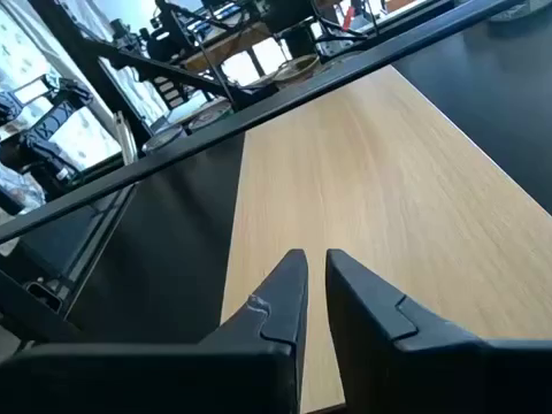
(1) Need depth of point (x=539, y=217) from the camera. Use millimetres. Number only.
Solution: 193
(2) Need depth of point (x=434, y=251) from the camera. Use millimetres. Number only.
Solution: 211
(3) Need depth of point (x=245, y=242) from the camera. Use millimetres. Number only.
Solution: 306
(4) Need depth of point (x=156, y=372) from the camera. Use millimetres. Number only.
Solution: 35
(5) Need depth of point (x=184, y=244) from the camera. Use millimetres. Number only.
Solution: 435
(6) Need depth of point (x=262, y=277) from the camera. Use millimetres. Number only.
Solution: 265
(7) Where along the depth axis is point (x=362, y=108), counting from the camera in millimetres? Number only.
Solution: 387
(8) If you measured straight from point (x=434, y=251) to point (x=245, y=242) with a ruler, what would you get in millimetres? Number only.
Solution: 149
